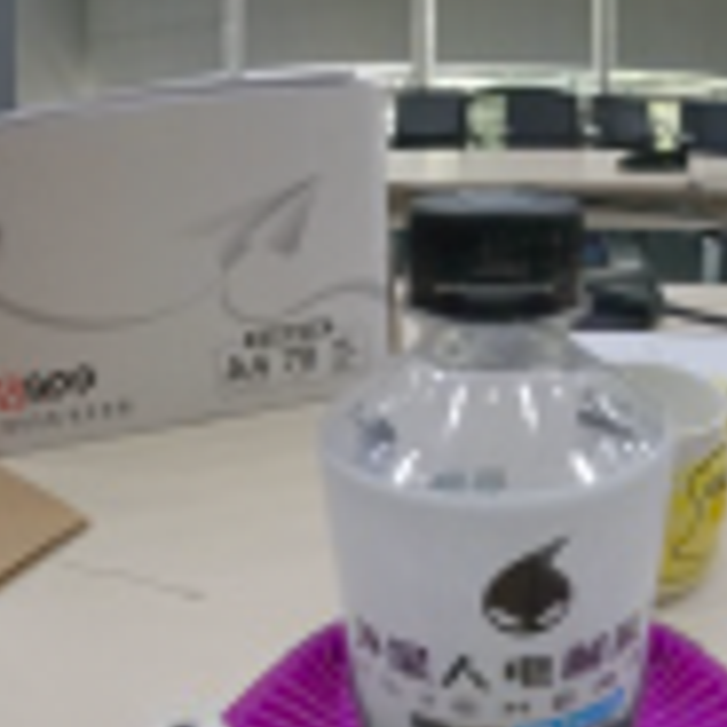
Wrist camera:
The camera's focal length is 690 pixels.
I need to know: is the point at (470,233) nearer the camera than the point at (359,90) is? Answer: Yep.
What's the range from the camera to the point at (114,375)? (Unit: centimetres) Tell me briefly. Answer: The point at (114,375) has a depth from the camera of 45.0 cm.
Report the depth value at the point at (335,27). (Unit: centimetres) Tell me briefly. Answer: The point at (335,27) has a depth from the camera of 460.2 cm.
